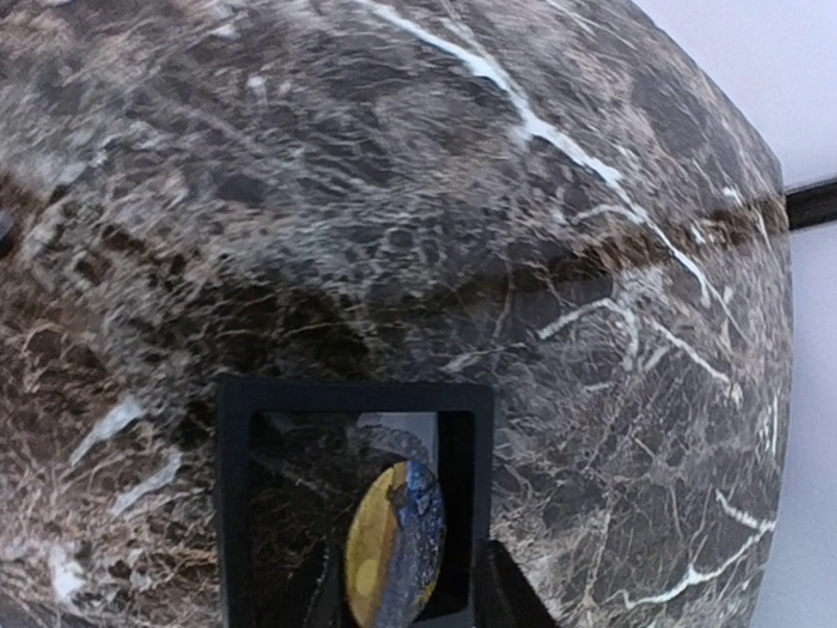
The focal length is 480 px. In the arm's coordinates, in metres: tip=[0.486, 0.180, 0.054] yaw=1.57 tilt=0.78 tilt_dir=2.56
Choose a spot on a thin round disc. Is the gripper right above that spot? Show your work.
Thin round disc: at (395, 539)
Going straight down, the gripper lands at: (385, 546)
Offset right in the image ~ 0.003 m
Offset up in the image ~ 0.001 m
Image right, in the arm's axes = (cos(yaw), sin(yaw)) = (cos(1.57), sin(1.57)) = (0.001, 1.000)
Image up, in the arm's axes = (-sin(yaw), cos(yaw)) = (-1.000, 0.001)
Move = offset right * image right + offset up * image up = 0.003 * (0.001, 1.000) + 0.001 * (-1.000, 0.001) = (-0.001, 0.003) m
Target = tip + move = (0.486, 0.180) + (-0.001, 0.003) = (0.485, 0.183) m
Length of the move = sqrt((-0.001)**2 + 0.003**2) = 0.003 m
Lined up (within 0.02 m)? 0.003 < 0.02, so yes
